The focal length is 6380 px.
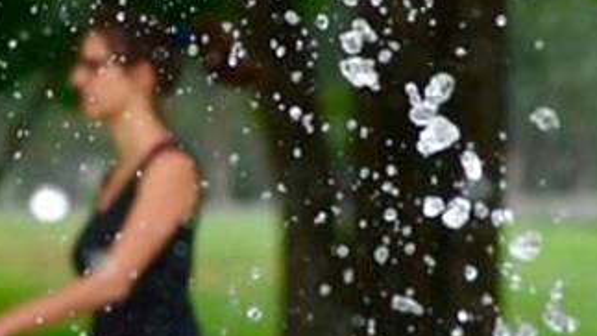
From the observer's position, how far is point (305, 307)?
2757 cm

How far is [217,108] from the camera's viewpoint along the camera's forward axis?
259 ft

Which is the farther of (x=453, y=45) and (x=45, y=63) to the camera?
(x=45, y=63)

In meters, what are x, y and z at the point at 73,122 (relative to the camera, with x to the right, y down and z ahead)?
(-2.25, -0.45, 63.62)

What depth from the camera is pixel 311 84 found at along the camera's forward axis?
94.1 ft

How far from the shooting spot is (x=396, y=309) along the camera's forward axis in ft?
78.2

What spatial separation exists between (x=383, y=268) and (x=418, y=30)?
1.50 m

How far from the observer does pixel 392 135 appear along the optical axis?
2386 cm

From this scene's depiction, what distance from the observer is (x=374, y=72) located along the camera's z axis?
80.1ft

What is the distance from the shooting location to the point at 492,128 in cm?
2396

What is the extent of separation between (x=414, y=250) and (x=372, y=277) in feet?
4.45

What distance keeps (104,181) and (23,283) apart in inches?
1834

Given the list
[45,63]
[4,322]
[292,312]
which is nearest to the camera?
[4,322]

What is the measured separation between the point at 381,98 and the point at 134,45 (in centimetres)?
1140

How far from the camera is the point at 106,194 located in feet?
42.5

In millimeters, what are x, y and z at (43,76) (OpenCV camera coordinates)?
(-1472, -528, 36815)

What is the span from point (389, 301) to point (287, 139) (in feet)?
11.7

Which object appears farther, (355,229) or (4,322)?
(355,229)

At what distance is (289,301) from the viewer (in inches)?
1083

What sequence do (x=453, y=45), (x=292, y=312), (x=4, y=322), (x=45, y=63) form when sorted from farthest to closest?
(x=45, y=63)
(x=292, y=312)
(x=453, y=45)
(x=4, y=322)

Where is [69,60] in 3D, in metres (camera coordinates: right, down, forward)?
(-1.22, -0.58, 34.07)

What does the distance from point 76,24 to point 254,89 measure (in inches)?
161

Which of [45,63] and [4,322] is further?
[45,63]
